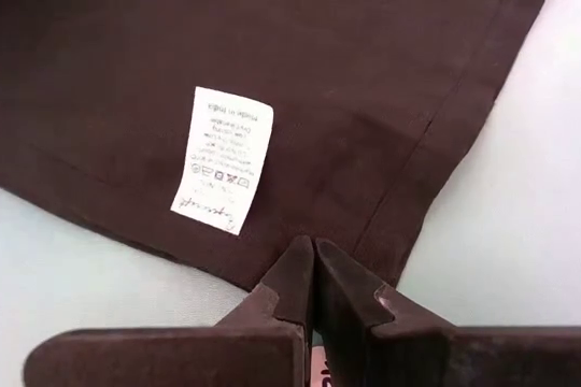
Let's figure out how wide the tag seen at [221, 159] is. In cm, please. Round it.
3
Before I go further, how long is the tag seen at [221, 159], in cm? Round it.
5
Report the depth value at the tag seen at [221, 159]. In cm, please. Round it.
13
